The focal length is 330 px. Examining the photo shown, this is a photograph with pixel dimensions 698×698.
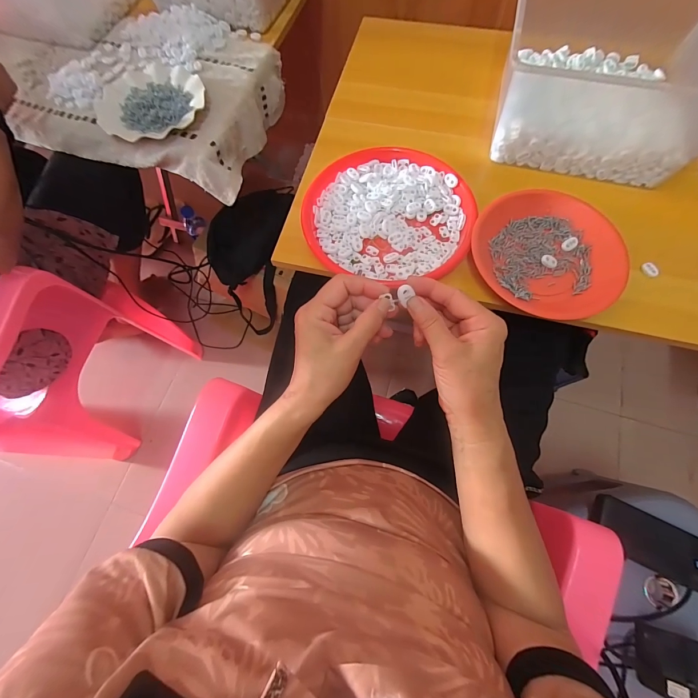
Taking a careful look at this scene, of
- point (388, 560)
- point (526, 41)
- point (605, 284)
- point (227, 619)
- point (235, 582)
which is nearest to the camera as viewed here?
point (227, 619)

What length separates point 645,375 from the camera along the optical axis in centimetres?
89.5

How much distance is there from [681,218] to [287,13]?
30.15 inches

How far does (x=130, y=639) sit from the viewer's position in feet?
0.67

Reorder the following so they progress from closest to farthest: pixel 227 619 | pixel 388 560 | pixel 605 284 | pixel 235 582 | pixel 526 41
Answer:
1. pixel 227 619
2. pixel 235 582
3. pixel 388 560
4. pixel 605 284
5. pixel 526 41

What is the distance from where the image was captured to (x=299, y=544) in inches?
11.36

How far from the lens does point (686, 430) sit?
0.85 meters

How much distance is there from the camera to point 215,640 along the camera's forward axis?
20.2 centimetres

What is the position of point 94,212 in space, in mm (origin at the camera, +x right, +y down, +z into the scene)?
(-523, -280, 674)

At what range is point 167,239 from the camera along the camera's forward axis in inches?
40.73

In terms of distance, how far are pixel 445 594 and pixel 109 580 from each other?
0.26 m

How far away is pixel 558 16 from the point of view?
518 mm

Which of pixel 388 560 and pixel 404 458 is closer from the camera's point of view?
pixel 388 560

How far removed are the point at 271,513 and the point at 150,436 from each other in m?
0.71

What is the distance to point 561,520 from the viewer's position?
0.37 m

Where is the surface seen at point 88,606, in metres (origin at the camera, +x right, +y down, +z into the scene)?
(-0.168, 0.166, 0.211)

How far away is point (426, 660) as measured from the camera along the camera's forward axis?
0.685 ft

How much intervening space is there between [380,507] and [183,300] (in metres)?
0.92

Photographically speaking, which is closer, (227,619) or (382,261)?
(227,619)

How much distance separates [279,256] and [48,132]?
48.1 centimetres

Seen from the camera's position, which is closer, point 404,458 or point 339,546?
point 339,546

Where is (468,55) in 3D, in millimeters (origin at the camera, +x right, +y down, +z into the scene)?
(191, -468, 522)

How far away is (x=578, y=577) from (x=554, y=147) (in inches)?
21.17
